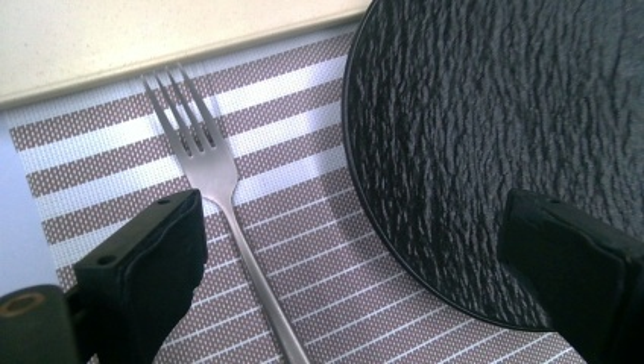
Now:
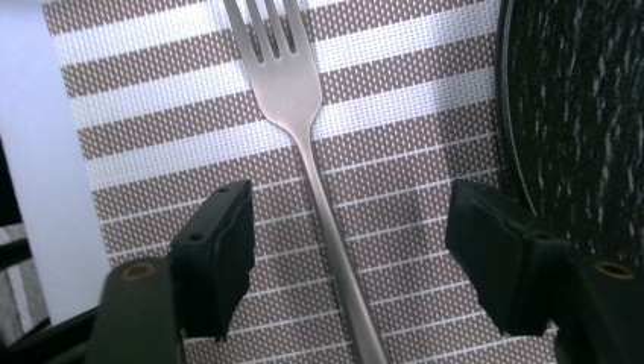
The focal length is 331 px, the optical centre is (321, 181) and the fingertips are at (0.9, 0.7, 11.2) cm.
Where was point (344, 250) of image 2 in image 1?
[267, 283]
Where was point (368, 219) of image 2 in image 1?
[282, 257]
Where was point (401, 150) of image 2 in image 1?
[299, 205]
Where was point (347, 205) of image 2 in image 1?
[265, 249]
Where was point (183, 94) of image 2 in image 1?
[131, 184]
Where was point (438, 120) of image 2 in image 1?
[321, 181]
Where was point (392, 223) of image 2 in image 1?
[300, 258]
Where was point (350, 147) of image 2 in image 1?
[262, 207]
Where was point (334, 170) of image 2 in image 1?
[253, 225]
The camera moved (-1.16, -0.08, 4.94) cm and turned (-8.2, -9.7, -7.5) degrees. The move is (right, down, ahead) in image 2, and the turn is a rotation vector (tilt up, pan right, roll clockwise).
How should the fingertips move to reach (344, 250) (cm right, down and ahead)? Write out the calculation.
Match in image 1: (267, 283)
Lens distortion: small
Without the rotation = (267, 283) rotated by (8.2, 9.7, 7.5) degrees = (315, 228)
Disparity in x = 315 - 344 = -29 px
Pixels from centre = 315 - 321 = -6 px
Depth = (focal length * move right - pixels from centre * move ahead) / disparity = (331 * (-1.16) - (-6) * 4.94) / (-29) = (-383.96 - (-29.64)) / (-29) = -354.32 / (-29) = 12.2 cm
Right of the camera = (x - centre x) * depth / focal length = (344 - 321) * 12.2 / 331 = 0.8 cm
Down from the camera = (y - centre y) * depth / focal length = (250 - 181) * 12.2 / 331 = 2.5 cm
From the fingertips = (right, down, depth) - fingertips = (0.8, 2.5, 12.2) - (0.9, 0.7, 11.2) = (-0.1, 1.8, 1.0) cm
Between the fingers? no
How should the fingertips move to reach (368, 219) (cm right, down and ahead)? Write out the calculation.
Match in image 1: (282, 257)
Lens distortion: small
Without the rotation = (282, 257) rotated by (8.2, 9.7, 7.5) degrees = (332, 206)
Disparity in x = 332 - 368 = -36 px
Pixels from centre = 332 - 321 = 11 px
Depth = (focal length * move right - pixels from centre * move ahead) / disparity = (331 * (-1.16) - 11 * 4.94) / (-36) = (-383.96 - 54.34) / (-36) = -438.3 / (-36) = 12.2 cm
Right of the camera = (x - centre x) * depth / focal length = (368 - 321) * 12.2 / 331 = 1.7 cm
Down from the camera = (y - centre y) * depth / focal length = (219 - 181) * 12.2 / 331 = 1.4 cm
From the fingertips = (right, down, depth) - fingertips = (1.7, 1.4, 12.2) - (0.9, 0.7, 11.2) = (0.8, 0.7, 1.0) cm
Between the fingers? maybe
